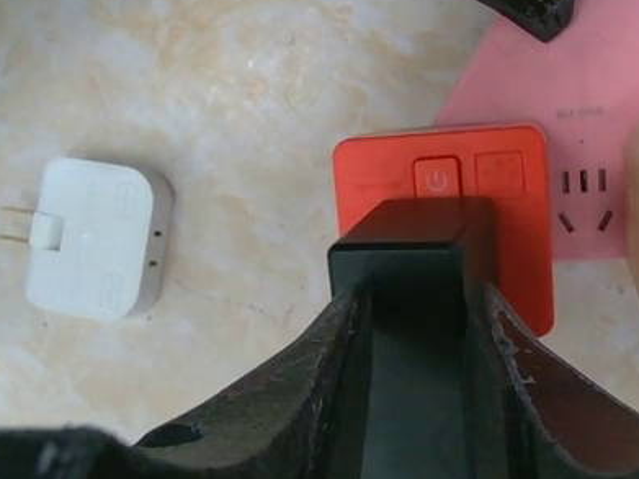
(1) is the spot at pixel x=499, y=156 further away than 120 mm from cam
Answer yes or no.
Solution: yes
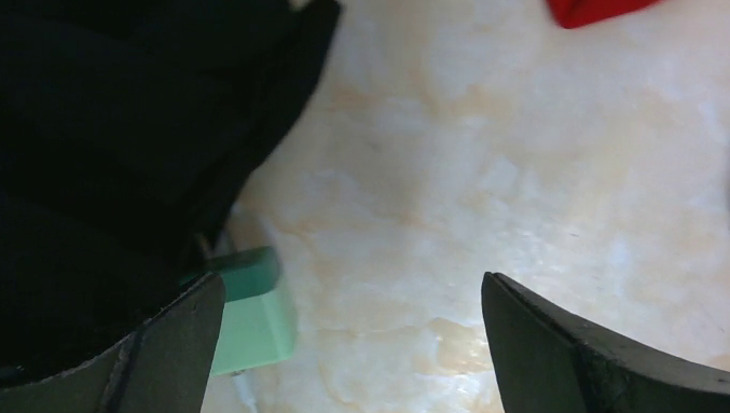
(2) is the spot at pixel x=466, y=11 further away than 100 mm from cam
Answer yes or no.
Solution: yes
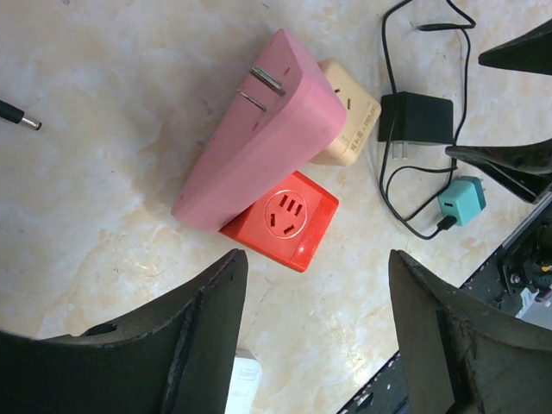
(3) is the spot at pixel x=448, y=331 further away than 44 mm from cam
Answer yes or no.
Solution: yes
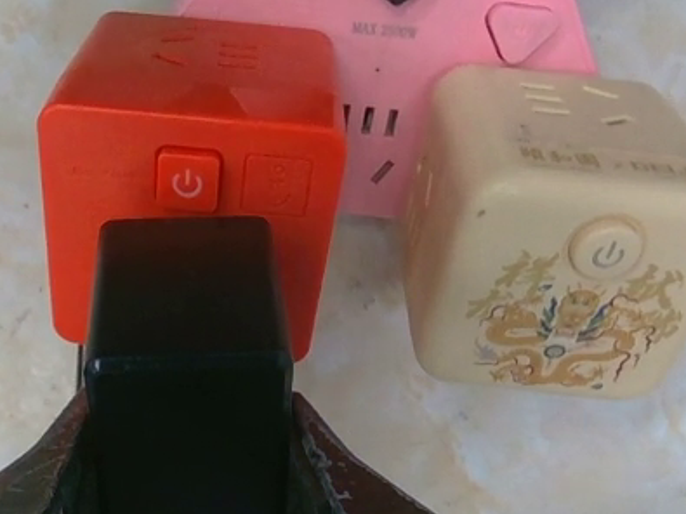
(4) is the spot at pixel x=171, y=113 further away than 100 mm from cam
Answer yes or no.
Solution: yes
